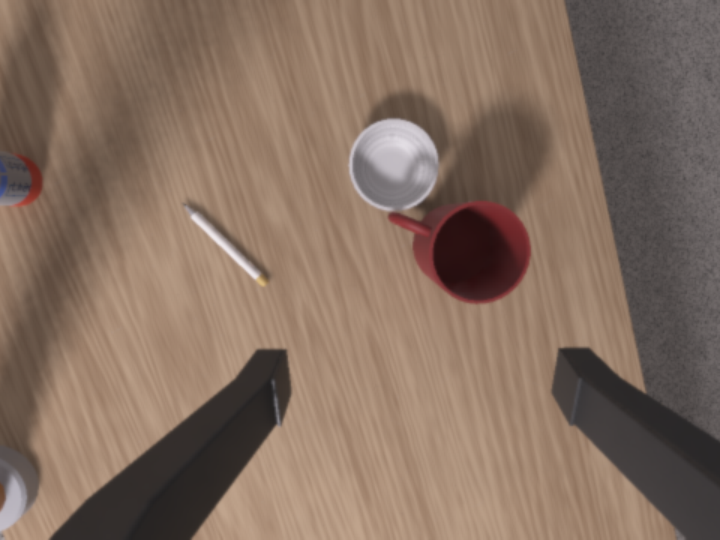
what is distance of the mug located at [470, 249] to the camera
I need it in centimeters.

43.8

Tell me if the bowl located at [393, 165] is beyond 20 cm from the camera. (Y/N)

Y.

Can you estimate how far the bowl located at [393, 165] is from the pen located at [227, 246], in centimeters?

18.8

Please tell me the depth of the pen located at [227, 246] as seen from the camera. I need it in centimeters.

43.0

